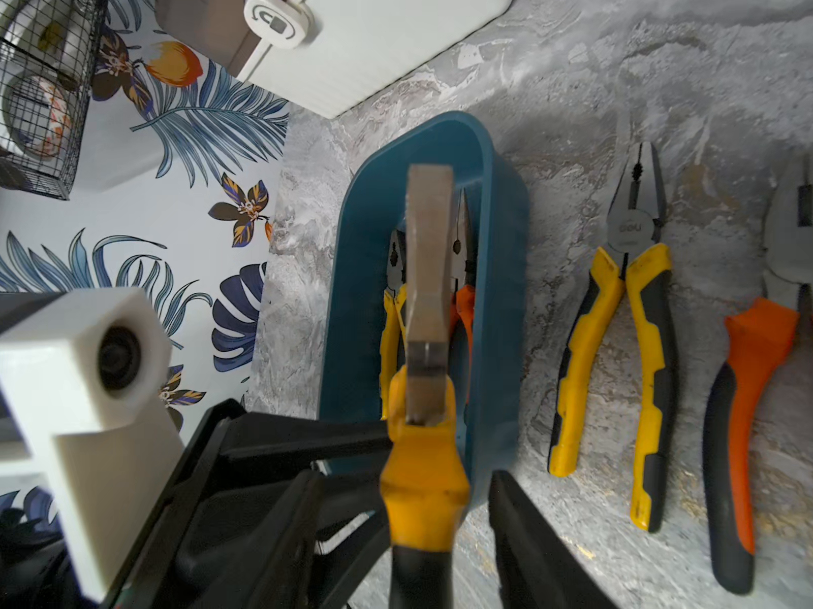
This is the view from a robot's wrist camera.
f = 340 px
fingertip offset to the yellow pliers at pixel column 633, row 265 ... Right 112 millimeters, up 26 millimeters and forward 98 millimeters
